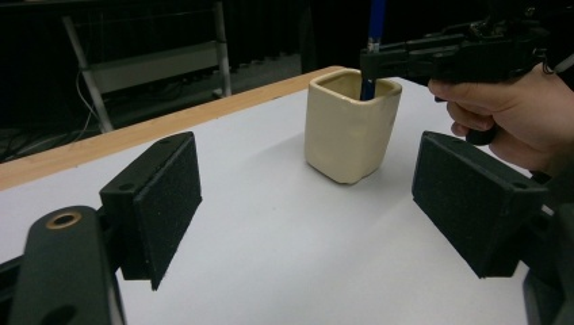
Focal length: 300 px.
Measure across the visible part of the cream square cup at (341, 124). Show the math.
Physical span ~ 9.6 cm
Opposite edges: (306, 115), (389, 137)
Span in pixels = sqrt((389 - 306)**2 + (137 - 115)**2) = 86 px
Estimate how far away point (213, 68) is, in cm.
229.6
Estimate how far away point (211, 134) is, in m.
0.441
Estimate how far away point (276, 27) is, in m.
2.470
